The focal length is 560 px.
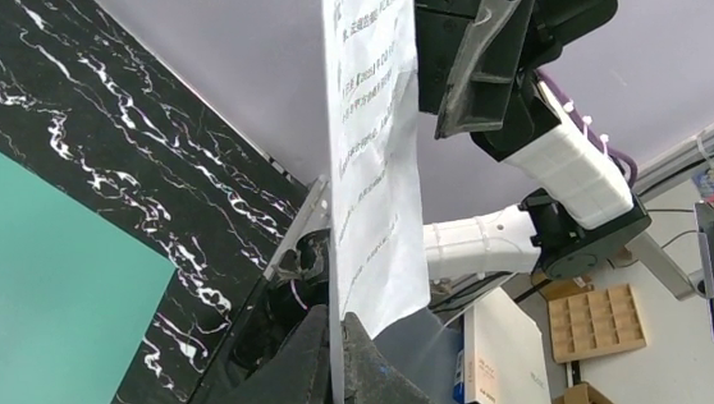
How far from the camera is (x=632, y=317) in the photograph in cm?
303.0

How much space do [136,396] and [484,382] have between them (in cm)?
54.2

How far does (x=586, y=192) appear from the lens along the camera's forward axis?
52.2cm

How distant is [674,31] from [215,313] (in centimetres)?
63.5

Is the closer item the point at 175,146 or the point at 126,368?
the point at 126,368

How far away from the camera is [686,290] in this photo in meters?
0.854

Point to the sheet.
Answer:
[372,128]

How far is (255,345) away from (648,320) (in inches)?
115.32

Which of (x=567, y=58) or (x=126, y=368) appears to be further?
(x=567, y=58)

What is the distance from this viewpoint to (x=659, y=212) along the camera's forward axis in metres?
0.834

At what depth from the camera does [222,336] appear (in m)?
0.598

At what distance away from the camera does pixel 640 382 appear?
2689mm

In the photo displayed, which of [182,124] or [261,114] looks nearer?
[182,124]

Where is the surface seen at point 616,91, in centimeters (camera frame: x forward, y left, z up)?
(73.4, -33.4, 14.1)

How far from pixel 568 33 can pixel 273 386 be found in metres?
0.352

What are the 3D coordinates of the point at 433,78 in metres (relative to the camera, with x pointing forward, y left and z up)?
(0.297, -0.040, 0.064)

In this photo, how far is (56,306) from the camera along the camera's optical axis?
0.487 meters

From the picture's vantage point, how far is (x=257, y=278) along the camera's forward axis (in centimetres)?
68.7
